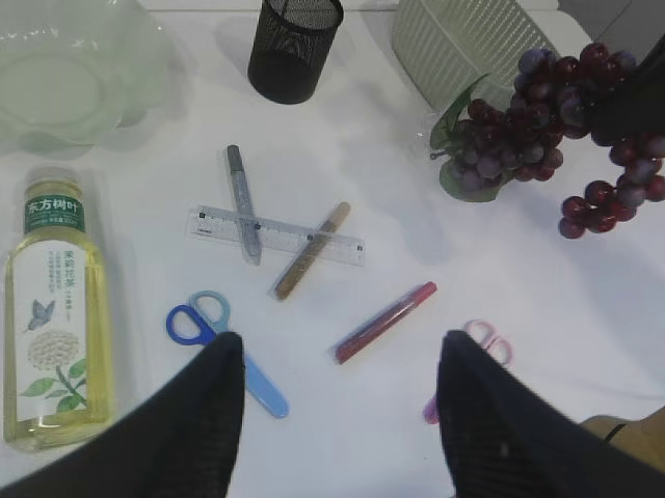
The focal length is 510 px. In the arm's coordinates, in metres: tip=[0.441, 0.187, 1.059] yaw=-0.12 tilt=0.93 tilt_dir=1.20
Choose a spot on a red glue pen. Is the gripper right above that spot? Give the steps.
Red glue pen: pixel (384, 323)
Where the gripper would land: (202, 474)
Error right in the picture ≈ 0.144 m
Error up in the picture ≈ 0.127 m
Picture right, in the arm's axes = (cos(yaw), sin(yaw)) = (cos(-0.12), sin(-0.12)) = (0.993, -0.120)
Picture up, in the arm's axes = (-sin(yaw), cos(yaw)) = (0.120, 0.993)
Move = error right × picture right + error up × picture up = 0.144 × (0.993, -0.120) + 0.127 × (0.120, 0.993) = (0.158, 0.109) m
New position = tip + move = (0.441, 0.187) + (0.158, 0.109) = (0.599, 0.296) m
Distance to move = √(0.158² + 0.109²) = 0.192 m
Lined up (within 0.02 m)? 0.192 ≥ 0.02, so no
